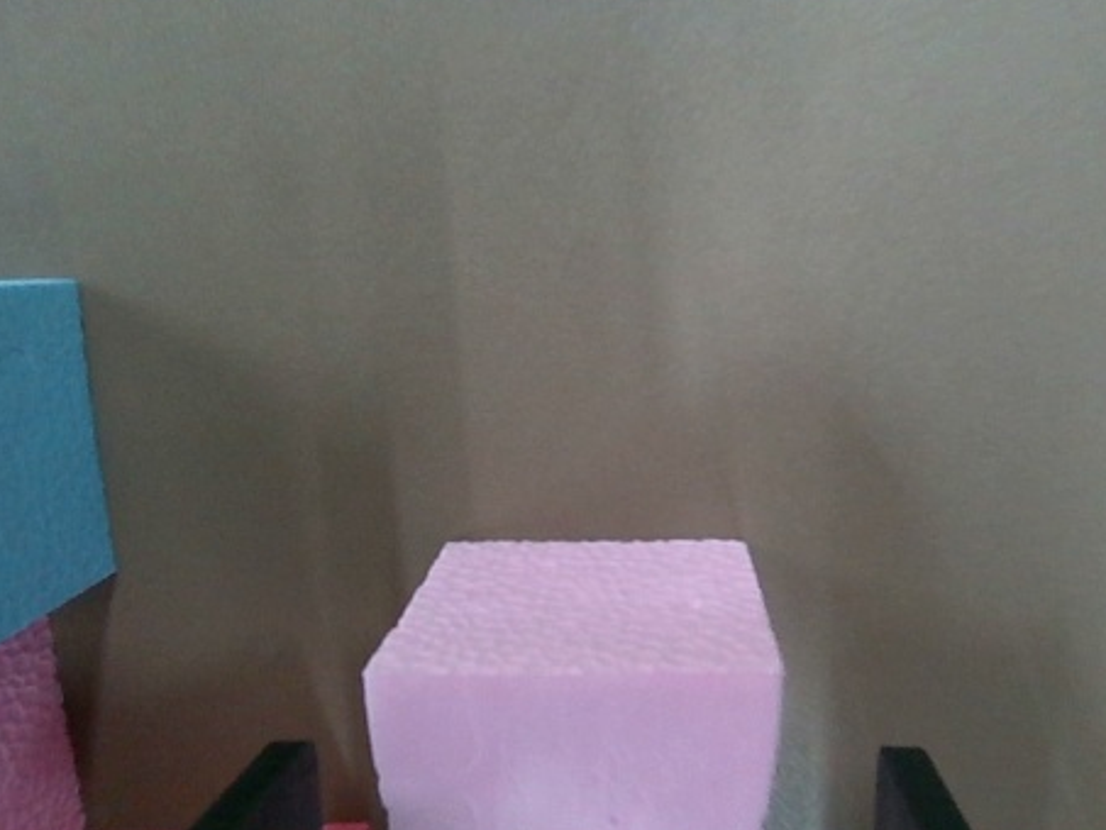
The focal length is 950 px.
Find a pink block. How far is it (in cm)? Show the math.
Location: (577, 694)
Edges: (379, 779), (770, 779)
Span in pixels = 770 - 379 = 391 px
Actual span ~ 5.5 cm
Distance = focal length * actual span / span in pixels = 950 * 5.5 / 391 = 13.4 cm
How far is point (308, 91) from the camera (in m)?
0.171
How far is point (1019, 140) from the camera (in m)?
0.174
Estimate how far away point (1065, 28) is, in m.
0.171
